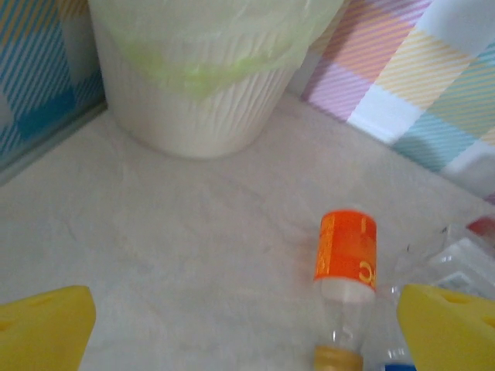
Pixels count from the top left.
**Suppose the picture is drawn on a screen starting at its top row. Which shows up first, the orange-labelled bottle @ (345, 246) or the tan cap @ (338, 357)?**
the orange-labelled bottle

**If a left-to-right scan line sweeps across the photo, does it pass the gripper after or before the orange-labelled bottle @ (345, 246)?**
before

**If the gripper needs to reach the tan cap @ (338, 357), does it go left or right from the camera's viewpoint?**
right

